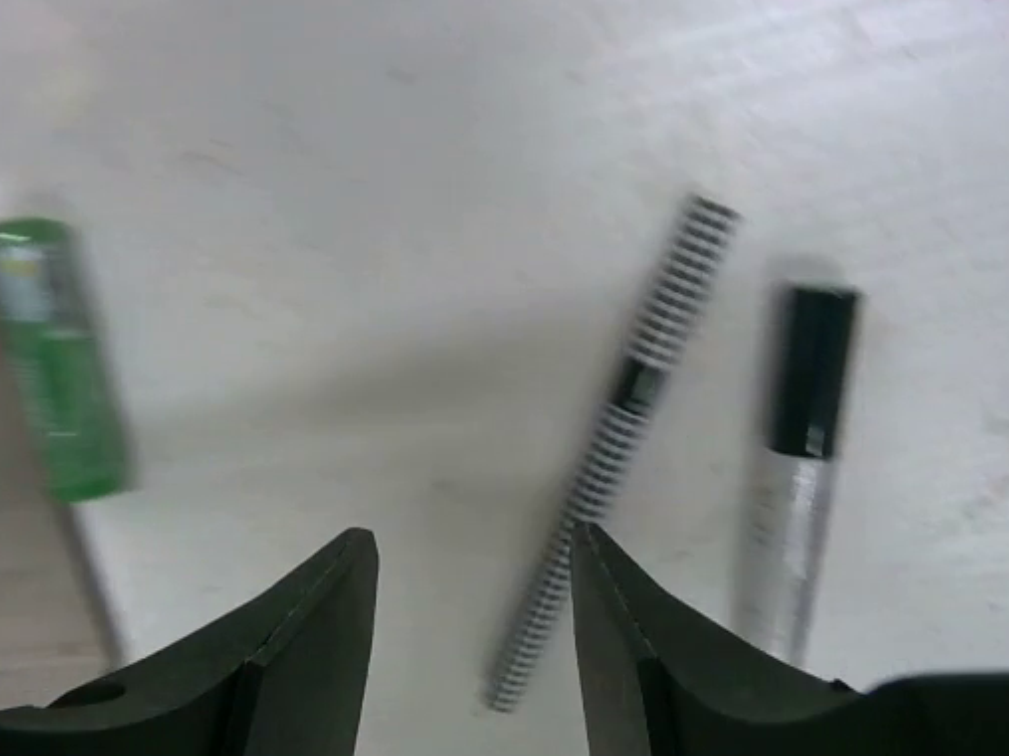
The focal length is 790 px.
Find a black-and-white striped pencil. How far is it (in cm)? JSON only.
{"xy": [625, 444], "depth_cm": 17.5}
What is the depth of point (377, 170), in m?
0.172
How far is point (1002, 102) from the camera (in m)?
0.145
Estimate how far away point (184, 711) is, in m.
0.066
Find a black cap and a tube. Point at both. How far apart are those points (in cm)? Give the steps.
Black cap: pixel (814, 373), depth ≈ 15.4 cm
Tube: pixel (48, 357), depth ≈ 18.4 cm
Difference in the image plane ≈ 16.8 cm
Depth difference = 18.4 - 15.4 = 3.0 cm
Straight-line distance = sqrt(difference in the image plane^2 + depth difference^2) = sqrt(16.8^2 + 3.0^2) = 17.1 cm
